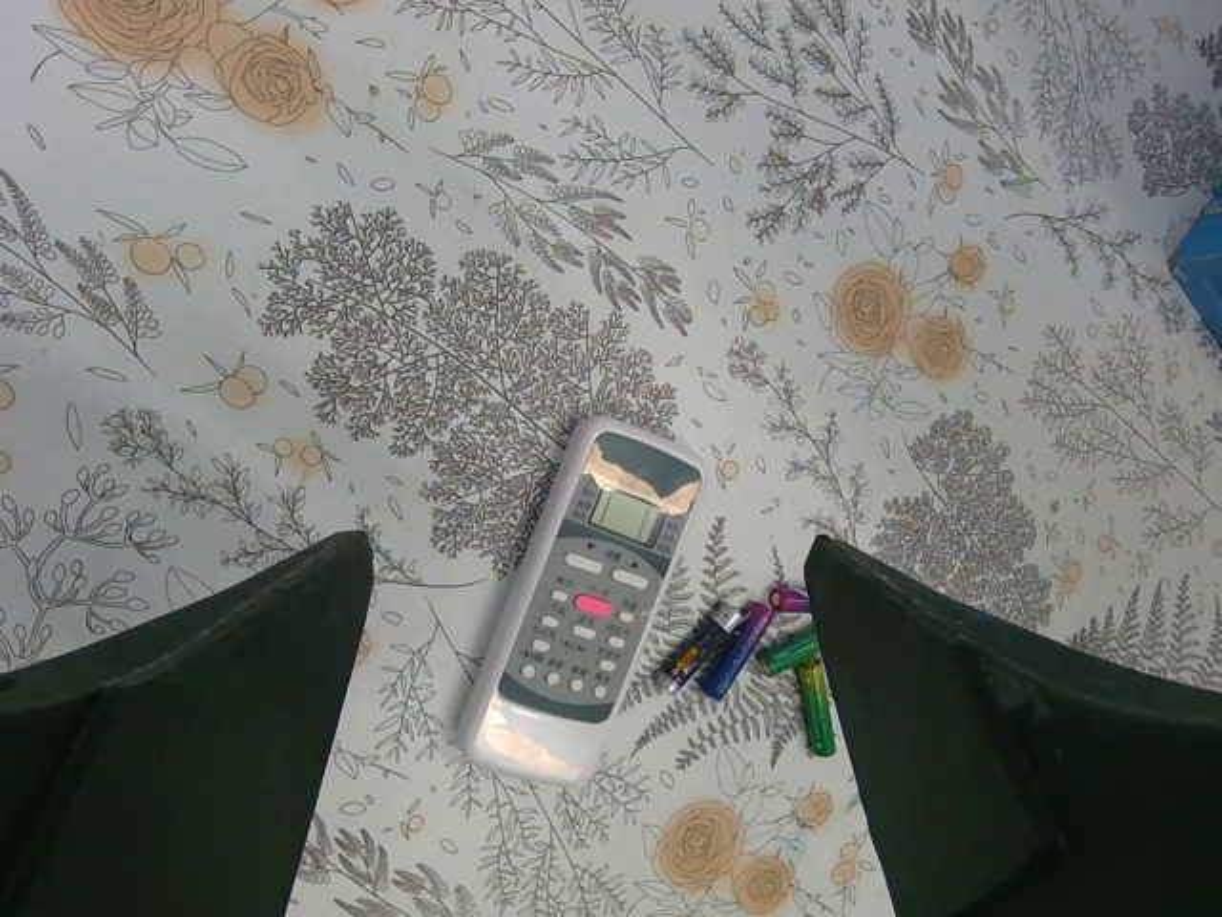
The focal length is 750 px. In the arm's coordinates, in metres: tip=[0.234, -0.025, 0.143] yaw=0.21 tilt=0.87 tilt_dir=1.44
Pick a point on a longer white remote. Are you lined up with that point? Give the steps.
Longer white remote: pixel (587, 587)
Going straight down, the gripper lands at: (462, 492)
Error right in the image ≈ 0.041 m
Error up in the image ≈ -0.034 m
Image right, in the arm's axes = (cos(yaw), sin(yaw)) = (cos(0.21), sin(0.21)) = (0.978, 0.208)
Image up, in the arm's axes = (-sin(yaw), cos(yaw)) = (-0.208, 0.978)
Move = error right × image right + error up × image up = 0.041 × (0.978, 0.208) + (-0.034) × (-0.208, 0.978) = (0.047, -0.025) m
Goal = tip + move = (0.234, -0.025) + (0.047, -0.025) = (0.281, -0.050) m
Length of the move = √(0.047² + (-0.025)²) = 0.053 m
Lined up (within 0.02 m)? 0.053 ≥ 0.02, so no
